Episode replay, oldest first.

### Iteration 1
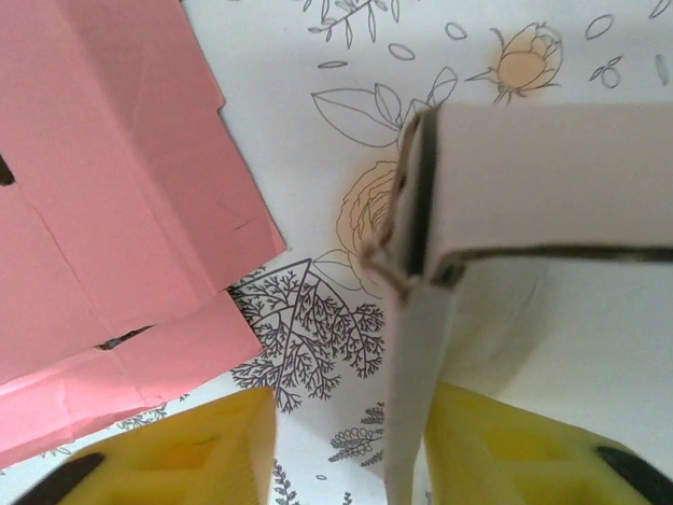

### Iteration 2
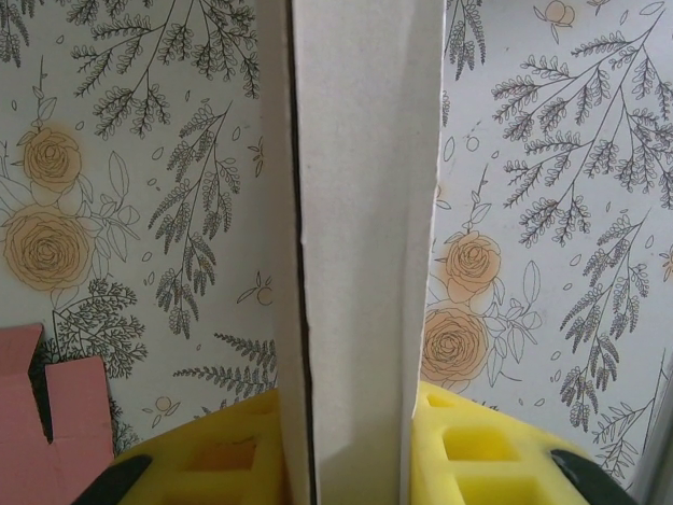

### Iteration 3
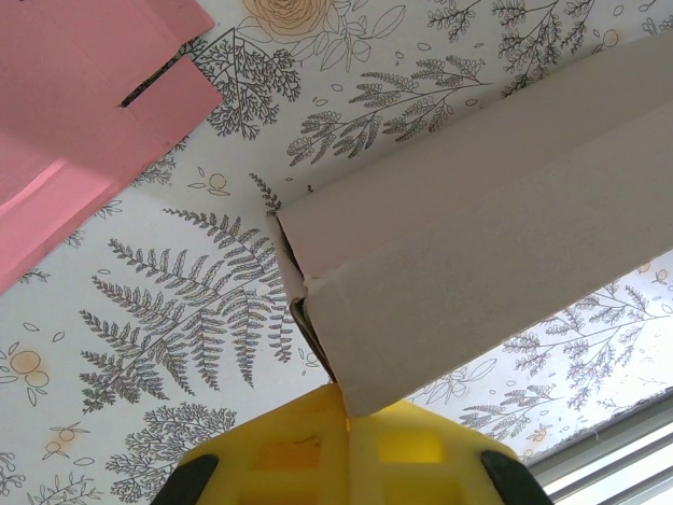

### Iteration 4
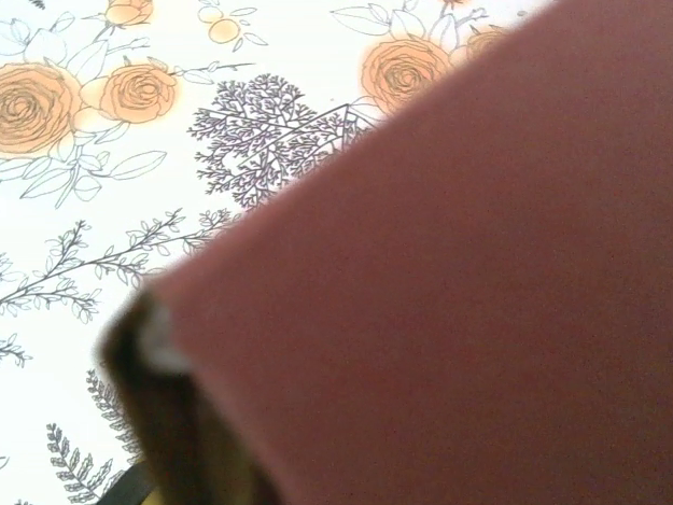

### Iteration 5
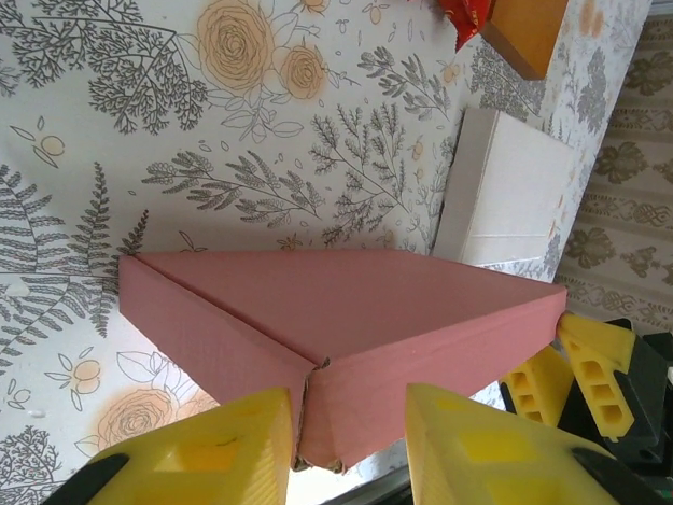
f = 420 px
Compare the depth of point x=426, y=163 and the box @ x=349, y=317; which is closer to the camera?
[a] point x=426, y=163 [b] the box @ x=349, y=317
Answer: b
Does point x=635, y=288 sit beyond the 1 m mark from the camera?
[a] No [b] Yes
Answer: a
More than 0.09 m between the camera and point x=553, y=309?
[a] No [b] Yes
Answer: b
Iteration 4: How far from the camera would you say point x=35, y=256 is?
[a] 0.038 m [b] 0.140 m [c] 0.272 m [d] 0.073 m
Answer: b
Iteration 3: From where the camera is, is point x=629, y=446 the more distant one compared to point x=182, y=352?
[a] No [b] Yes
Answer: b
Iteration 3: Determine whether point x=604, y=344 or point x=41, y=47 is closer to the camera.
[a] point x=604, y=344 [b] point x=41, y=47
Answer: b
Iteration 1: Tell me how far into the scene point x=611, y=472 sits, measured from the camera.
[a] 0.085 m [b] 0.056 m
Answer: b
